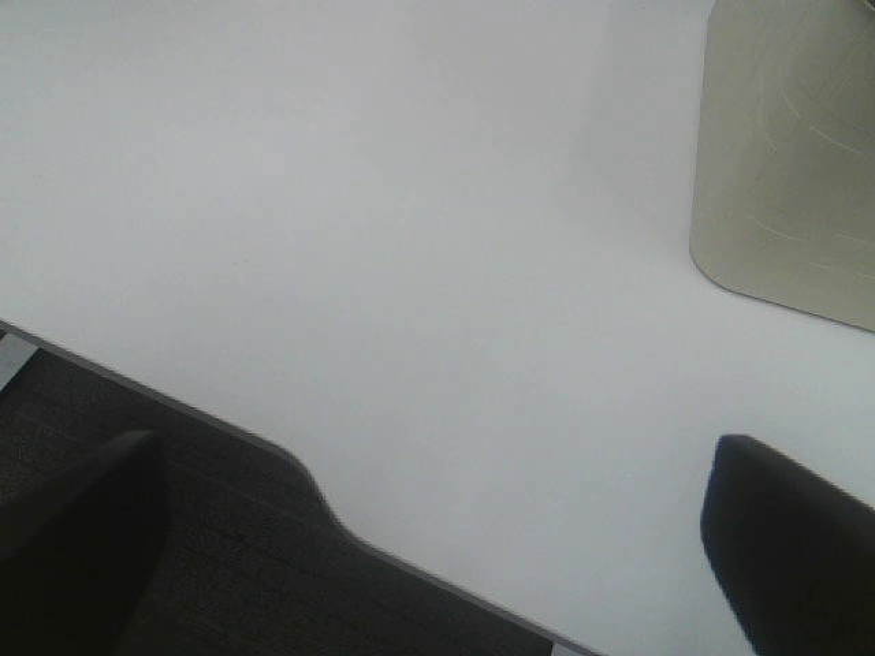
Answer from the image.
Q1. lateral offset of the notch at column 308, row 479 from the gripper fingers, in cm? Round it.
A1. left 6

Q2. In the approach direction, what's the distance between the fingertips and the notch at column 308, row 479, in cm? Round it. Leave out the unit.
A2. 19

